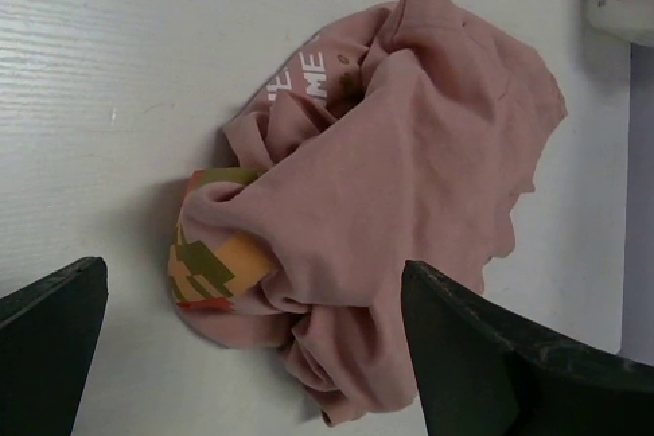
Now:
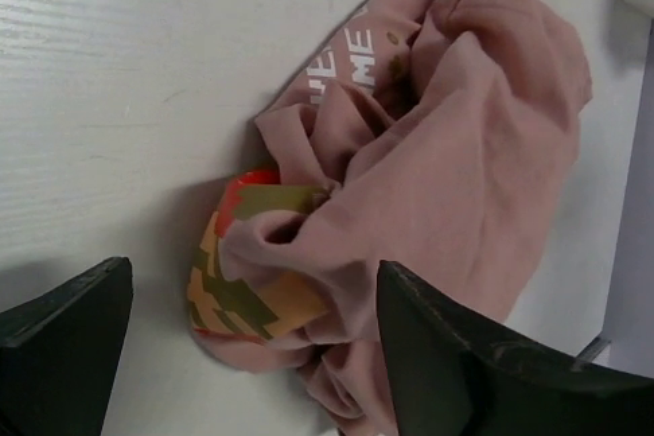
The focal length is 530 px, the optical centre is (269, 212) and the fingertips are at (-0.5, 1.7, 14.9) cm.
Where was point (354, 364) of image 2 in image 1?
[315, 328]
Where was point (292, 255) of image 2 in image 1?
[234, 212]
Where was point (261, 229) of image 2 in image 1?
[208, 192]
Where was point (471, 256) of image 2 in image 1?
[408, 227]
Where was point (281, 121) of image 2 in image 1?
[241, 125]
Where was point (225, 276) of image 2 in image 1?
[188, 240]
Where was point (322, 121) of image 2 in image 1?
[273, 122]
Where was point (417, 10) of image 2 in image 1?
[366, 35]
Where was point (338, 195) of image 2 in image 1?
[275, 172]
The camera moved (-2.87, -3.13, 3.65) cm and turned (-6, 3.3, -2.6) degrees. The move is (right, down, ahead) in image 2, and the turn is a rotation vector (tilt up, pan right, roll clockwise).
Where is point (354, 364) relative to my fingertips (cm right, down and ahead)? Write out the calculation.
Same point in image 1: (315, 328)
Lens distortion: small
Corrected for the turn = (315, 328) rotated by (6, -3.3, 2.6) degrees = (280, 272)
Parallax in y = 272 - 364 = -92 px
Pixels from centre = 272 - 212 = 60 px
Depth = (focal length * move down - pixels from centre * move ahead) / parallax = (530 * (-3.13) - 60 * 3.65) / (-92) = (-1658.9 - 219) / (-92) = -1877.9 / (-92) = 20.4 cm
Right of the camera = (x - centre x) * depth / focal length = (354 - 269) * 20.4 / 530 = 3.3 cm
Down from the camera = (y - centre y) * depth / focal length = (364 - 212) * 20.4 / 530 = 5.9 cm
Offset = (right, down, depth) - fingertips = (3.3, 5.9, 20.4) - (-0.5, 1.7, 14.9) = (3.8, 4.2, 5.5) cm
Between the fingers? no
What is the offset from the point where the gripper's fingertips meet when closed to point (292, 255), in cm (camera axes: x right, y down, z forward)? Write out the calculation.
Same point in image 1: (234, 212)
Lens distortion: small
Corrected for the turn = (234, 212) rotated by (6, -3.3, 2.6) degrees = (204, 154)
Parallax in y = 154 - 255 = -101 px
Pixels from centre = 154 - 212 = -58 px
Depth = (focal length * move down - pixels from centre * move ahead) / parallax = (530 * (-3.13) - (-58) * 3.65) / (-101) = (-1658.9 - (-211.7)) / (-101) = -1447.2 / (-101) = 14.3 cm
Right of the camera = (x - centre x) * depth / focal length = (292 - 269) * 14.3 / 530 = 0.6 cm
Down from the camera = (y - centre y) * depth / focal length = (255 - 212) * 14.3 / 530 = 1.2 cm
Offset = (right, down, depth) - fingertips = (0.6, 1.2, 14.3) - (-0.5, 1.7, 14.9) = (1.1, -0.5, -0.6) cm
Between the fingers? yes
